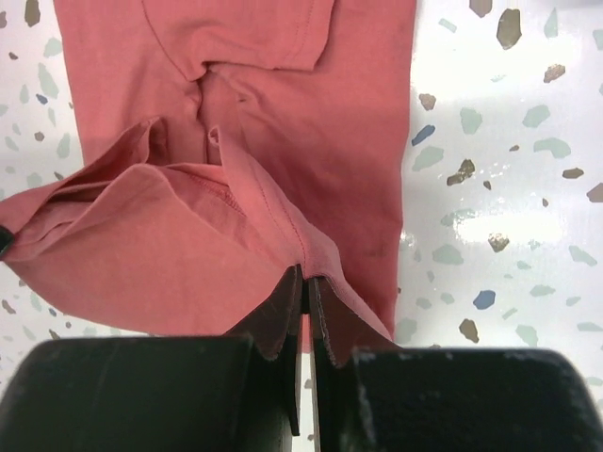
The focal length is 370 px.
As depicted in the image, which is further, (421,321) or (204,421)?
(421,321)

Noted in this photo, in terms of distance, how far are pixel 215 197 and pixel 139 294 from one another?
0.331 ft

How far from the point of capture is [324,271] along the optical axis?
0.138 m

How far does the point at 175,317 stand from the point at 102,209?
0.089m

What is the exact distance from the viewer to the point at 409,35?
0.700 ft

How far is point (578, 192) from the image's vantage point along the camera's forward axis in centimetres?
21.5

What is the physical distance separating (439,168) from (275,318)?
17.7cm

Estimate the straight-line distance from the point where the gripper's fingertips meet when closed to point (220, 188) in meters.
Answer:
0.074

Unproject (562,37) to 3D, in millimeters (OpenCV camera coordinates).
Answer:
(135, -104, 195)

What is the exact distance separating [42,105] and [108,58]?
3.33 inches

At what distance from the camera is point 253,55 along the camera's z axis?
23.8 centimetres

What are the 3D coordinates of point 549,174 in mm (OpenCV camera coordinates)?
(142, -34, 216)

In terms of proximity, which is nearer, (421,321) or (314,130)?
(314,130)

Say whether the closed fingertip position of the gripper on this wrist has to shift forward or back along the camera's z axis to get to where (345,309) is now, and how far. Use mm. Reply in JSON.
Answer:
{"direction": "back", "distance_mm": 51}

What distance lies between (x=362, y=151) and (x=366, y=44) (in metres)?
0.063

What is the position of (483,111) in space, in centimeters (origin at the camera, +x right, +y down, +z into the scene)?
(10.2, -7.1, 21.6)

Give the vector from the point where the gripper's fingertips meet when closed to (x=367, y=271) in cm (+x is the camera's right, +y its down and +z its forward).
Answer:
(4.2, 0.9, 10.4)

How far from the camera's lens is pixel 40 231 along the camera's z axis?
0.217 meters

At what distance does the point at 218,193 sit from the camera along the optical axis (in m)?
0.193

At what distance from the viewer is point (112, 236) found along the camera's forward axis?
224mm

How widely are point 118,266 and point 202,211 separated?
0.087m

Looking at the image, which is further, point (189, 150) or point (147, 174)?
point (189, 150)

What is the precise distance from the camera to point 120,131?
27.7cm

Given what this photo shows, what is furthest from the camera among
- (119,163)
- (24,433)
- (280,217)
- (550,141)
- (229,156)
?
(119,163)

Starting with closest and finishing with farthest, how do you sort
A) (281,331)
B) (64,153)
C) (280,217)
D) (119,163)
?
(281,331) → (280,217) → (119,163) → (64,153)

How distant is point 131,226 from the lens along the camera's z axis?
0.221 metres

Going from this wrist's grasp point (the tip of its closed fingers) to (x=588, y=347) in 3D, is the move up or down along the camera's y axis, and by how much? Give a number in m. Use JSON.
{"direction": "down", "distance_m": 0.058}
